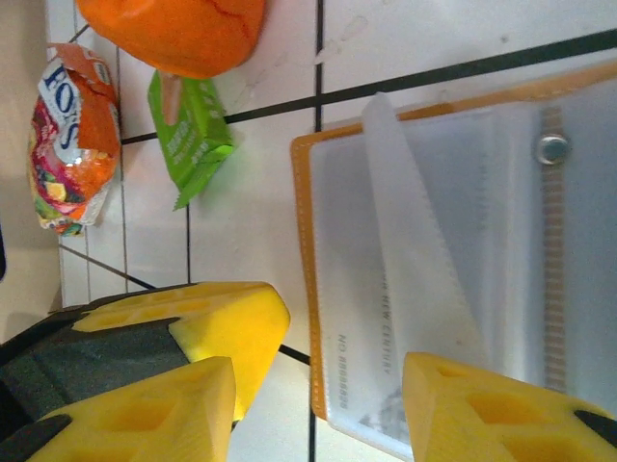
- If the pale card at pixel (359, 318) is towed to the left on screen, is it being pulled toward the small green packet at pixel (188, 135)? Format: JSON
- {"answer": "yes"}
- If every pixel's x is replaced by image width minus x, does the small green packet at pixel (188, 135) then sit to the right or left of the pale card at pixel (359, 318)? Format: JSON
- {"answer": "right"}
